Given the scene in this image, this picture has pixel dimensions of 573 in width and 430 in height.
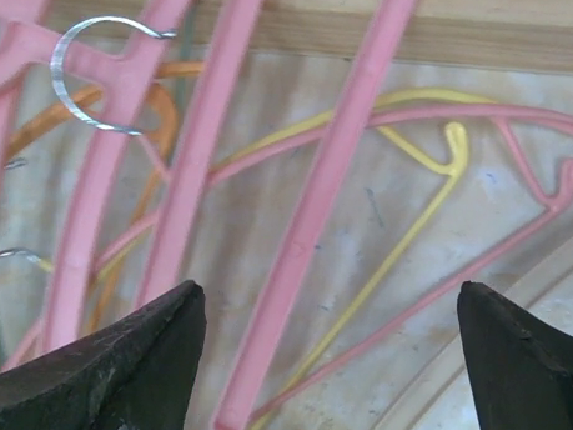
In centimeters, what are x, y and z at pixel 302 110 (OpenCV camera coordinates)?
(1.0, -6.1, 31.8)

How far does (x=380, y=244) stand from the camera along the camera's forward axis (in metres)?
0.295

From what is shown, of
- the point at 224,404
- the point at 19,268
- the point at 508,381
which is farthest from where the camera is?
the point at 19,268

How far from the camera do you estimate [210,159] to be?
25.3 centimetres

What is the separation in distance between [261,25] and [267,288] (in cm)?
14.6

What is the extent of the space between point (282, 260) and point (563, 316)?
150 mm

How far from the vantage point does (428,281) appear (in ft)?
0.937

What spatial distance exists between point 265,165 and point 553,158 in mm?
162

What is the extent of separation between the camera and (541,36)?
0.835 ft

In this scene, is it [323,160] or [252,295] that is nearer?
[323,160]

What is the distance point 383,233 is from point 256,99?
0.111 metres

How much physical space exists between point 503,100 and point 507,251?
8.5 centimetres

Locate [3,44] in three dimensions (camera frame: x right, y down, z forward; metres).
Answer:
(-0.127, -0.077, 0.259)

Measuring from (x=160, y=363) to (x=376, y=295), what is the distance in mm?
193

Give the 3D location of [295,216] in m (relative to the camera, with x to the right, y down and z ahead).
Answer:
(0.005, 0.001, 0.248)

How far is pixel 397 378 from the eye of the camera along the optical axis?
281mm

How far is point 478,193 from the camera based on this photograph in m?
0.287

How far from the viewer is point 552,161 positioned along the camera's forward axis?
0.280 m

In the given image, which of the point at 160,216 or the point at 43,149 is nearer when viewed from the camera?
the point at 160,216

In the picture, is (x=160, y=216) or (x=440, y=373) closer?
(x=160, y=216)

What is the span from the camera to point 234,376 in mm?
249

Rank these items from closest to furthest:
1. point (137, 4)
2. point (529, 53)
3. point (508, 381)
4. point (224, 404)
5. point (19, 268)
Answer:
point (508, 381) < point (224, 404) < point (529, 53) < point (137, 4) < point (19, 268)

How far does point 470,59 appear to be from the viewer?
28.9cm
